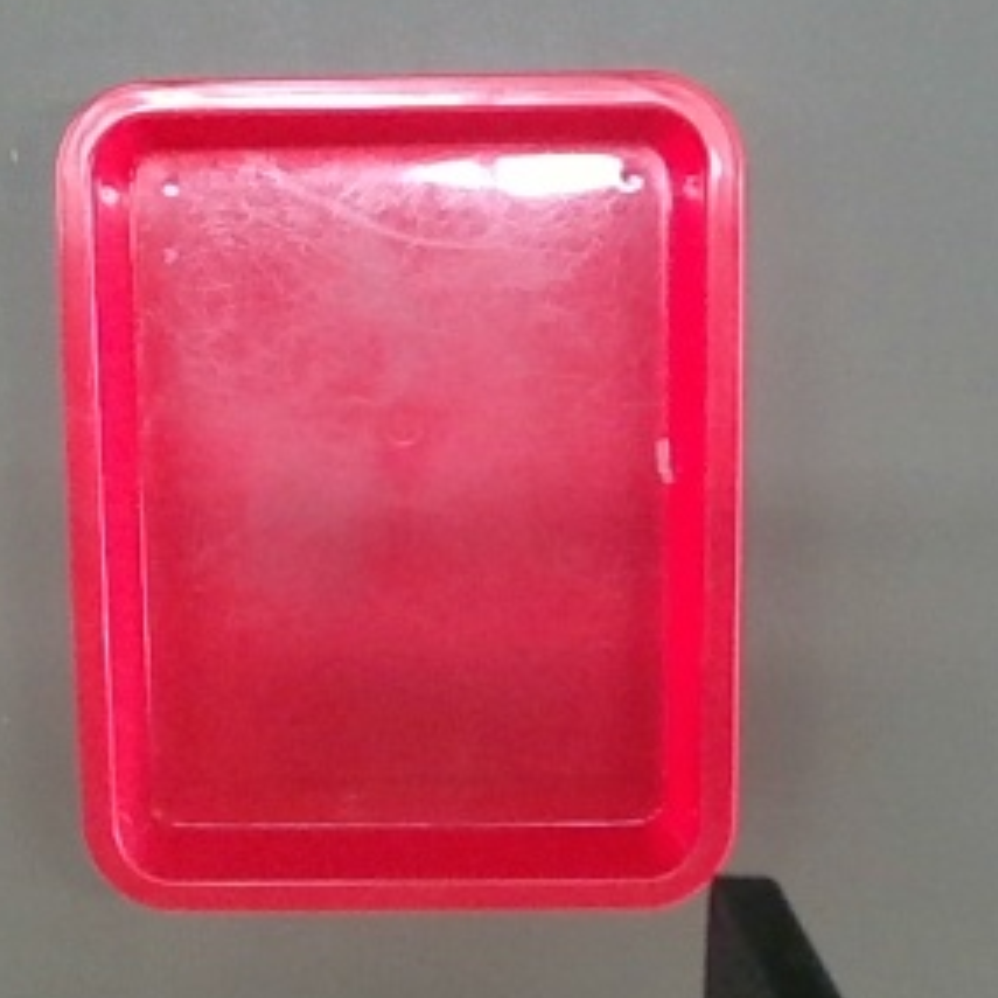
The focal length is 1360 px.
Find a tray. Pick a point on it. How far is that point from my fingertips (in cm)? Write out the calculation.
Where the fingertips would meet: pixel (322, 905), depth: about 16.4 cm
Tray: pixel (397, 334), depth: about 55.7 cm
Ahead = object depth - fingertip depth = 55.7 - 16.4 = 39.3 cm
Right of the fingertips: about 0.5 cm
Down from the fingertips: about -9.1 cm
Distance = sqrt(ahead^2 + right^2 + down^2) = sqrt(39.3^2 + 0.5^2 + (-9.1)^2) = 40.3 cm
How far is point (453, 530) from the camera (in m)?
0.565
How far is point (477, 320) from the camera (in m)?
0.555
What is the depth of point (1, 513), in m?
0.569
